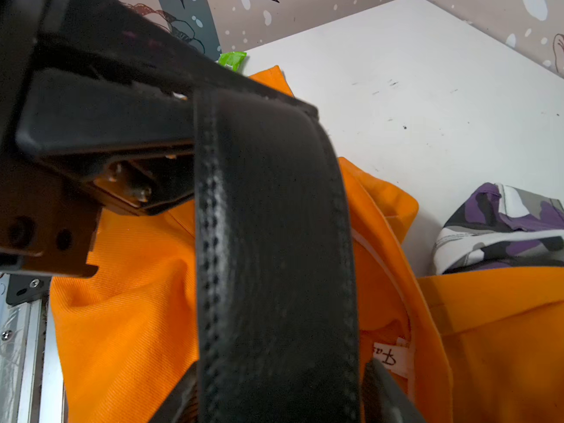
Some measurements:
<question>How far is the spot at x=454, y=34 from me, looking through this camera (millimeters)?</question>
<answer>Its depth is about 526 millimeters.</answer>
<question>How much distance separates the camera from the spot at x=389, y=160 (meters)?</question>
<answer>About 0.385 meters from the camera.</answer>
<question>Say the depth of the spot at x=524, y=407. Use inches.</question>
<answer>Roughly 7.1 inches from the viewpoint.</answer>
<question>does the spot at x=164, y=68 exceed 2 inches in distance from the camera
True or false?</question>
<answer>True</answer>
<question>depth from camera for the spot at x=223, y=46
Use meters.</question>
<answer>About 0.621 meters.</answer>
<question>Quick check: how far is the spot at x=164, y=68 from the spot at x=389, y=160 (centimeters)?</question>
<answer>Approximately 35.0 centimeters.</answer>
